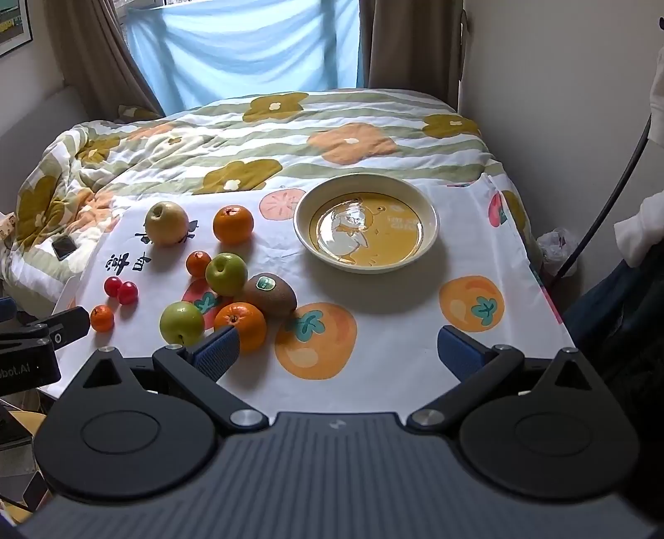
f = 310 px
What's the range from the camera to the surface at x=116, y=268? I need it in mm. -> 414 millimetres
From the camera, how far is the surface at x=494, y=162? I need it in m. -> 0.836 metres
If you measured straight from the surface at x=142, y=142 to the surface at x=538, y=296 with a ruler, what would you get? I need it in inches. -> 54.8 inches
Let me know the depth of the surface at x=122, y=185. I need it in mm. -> 934 millimetres
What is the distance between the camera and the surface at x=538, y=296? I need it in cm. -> 29.1 centimetres
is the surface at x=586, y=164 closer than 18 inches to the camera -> no
